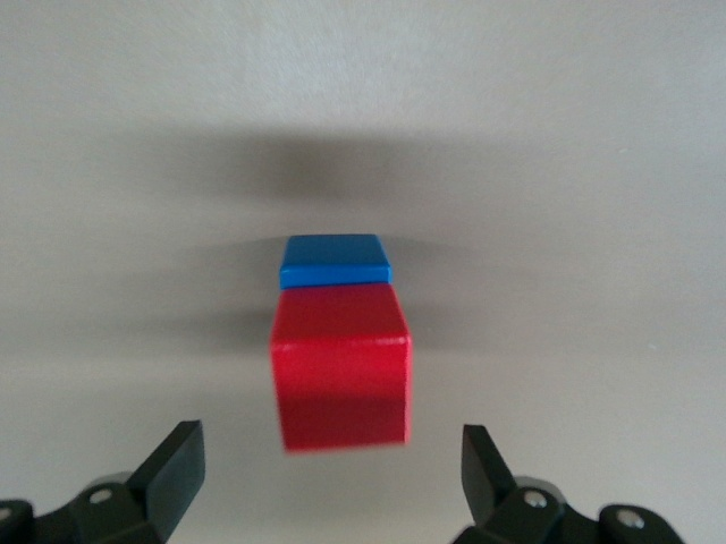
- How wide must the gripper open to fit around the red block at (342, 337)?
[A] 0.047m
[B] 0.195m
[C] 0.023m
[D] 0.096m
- A
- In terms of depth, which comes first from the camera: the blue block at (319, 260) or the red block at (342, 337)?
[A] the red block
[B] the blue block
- A
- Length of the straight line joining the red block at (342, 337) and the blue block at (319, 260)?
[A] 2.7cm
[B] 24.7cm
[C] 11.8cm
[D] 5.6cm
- D
